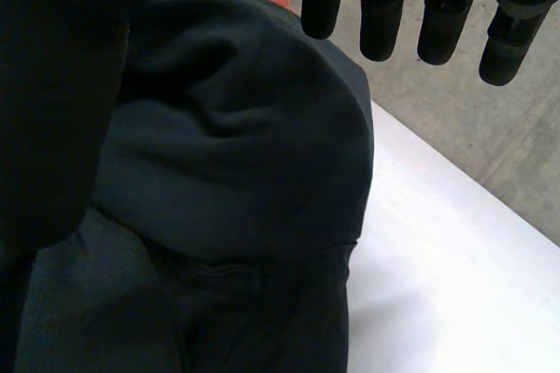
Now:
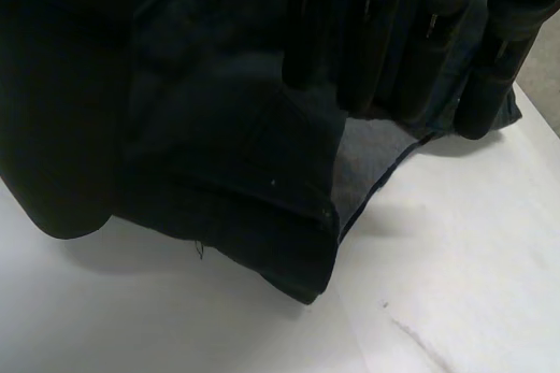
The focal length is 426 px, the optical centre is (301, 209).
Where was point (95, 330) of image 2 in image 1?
out of view
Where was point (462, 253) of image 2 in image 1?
out of view
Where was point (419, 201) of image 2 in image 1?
[383, 356]
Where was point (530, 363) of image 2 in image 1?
out of view
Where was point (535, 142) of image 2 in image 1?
[465, 207]
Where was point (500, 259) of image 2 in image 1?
out of view
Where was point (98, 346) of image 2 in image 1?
out of view
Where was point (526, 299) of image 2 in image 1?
out of view
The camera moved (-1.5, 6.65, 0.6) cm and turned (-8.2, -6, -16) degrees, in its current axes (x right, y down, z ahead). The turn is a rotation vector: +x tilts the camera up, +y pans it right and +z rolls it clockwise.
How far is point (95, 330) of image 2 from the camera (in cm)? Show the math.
Match in image 1: out of view, so can't triangulate
Estimated depth ≈ 11.9 cm
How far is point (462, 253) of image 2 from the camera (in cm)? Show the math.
Match in image 1: out of view, so can't triangulate
Estimated depth ≈ 23.0 cm
